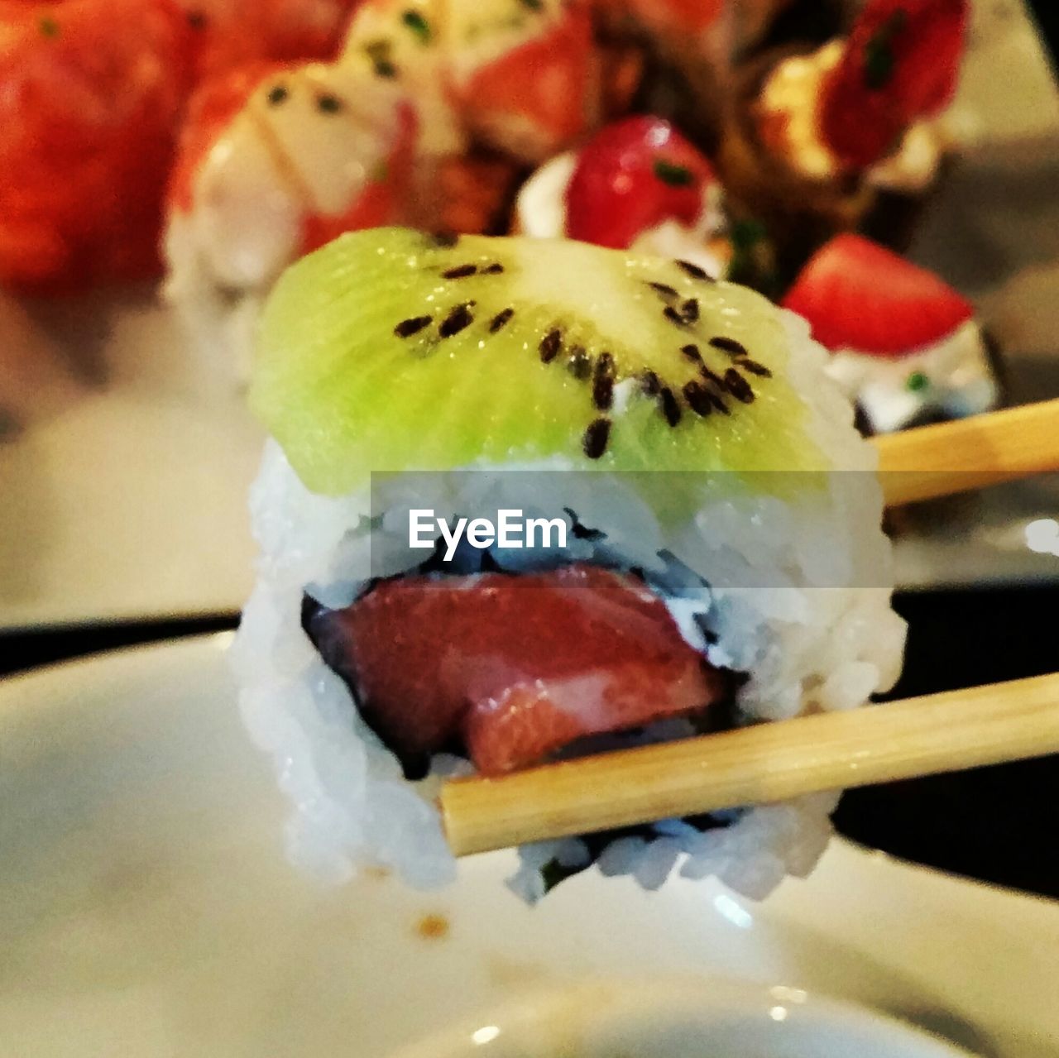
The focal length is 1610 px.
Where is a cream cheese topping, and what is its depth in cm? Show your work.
Pixel: (654, 239)
Edges: (519, 193), (714, 237)
Apparent size = sqrt((714 - 519)^2 + (237 - 193)^2) = 200 px
Real size ≈ 2.4 cm
Depth = focal length * real size / apparent size = 1610 * 2.4 / 200 = 19.3 cm
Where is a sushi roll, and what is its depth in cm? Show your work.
Pixel: (609, 573)
Edges: (260, 478), (900, 626)
Apparent size = sqrt((900 - 260)^2 + (626 - 478)^2) = 657 px
Real size ≈ 4.4 cm
Depth = focal length * real size / apparent size = 1610 * 4.4 / 657 = 10.8 cm
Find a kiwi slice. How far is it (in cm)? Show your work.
Pixel: (518, 363)
Edges: (260, 347), (785, 376)
Apparent size = sqrt((785 - 260)^2 + (376 - 347)^2) = 526 px
Real size ≈ 3.3 cm
Depth = focal length * real size / apparent size = 1610 * 3.3 / 526 = 10.1 cm
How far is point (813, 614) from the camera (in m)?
0.105
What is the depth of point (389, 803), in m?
0.115
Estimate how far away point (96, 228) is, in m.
0.194
